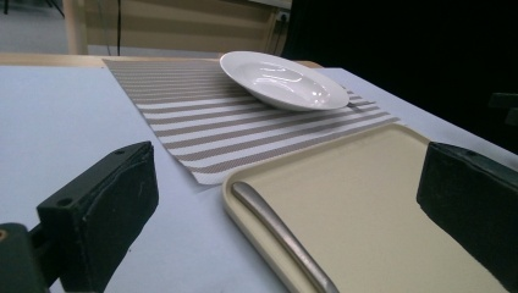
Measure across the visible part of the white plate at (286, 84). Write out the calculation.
True size ≈ 20.1 cm
Opposite edges: (220, 62), (346, 104)
Size in pixels = √((346 - 220)² + (104 - 62)²) = 133 px
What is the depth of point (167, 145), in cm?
26.0
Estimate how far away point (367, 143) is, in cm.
37.8
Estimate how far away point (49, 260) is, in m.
0.06
